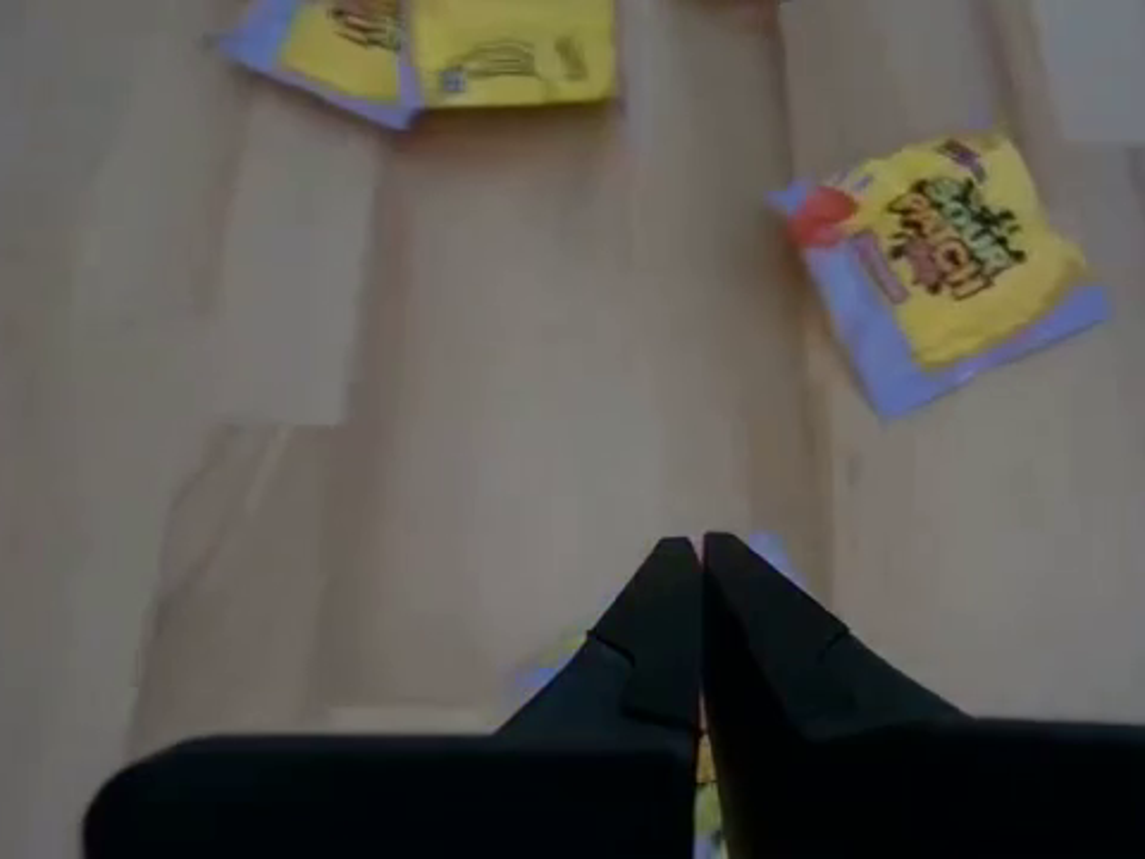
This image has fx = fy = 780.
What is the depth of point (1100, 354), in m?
0.235
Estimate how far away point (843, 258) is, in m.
0.231
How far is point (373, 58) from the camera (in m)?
0.256
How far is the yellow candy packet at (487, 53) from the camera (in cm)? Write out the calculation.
Physical span ≈ 6.6 cm
Edges: (413, 53), (614, 53)
Span in the image = 614 - 413 = 201 px
Depth = focal length × physical span / span in the image = 780 × 6.6 / 201 = 25.6 cm
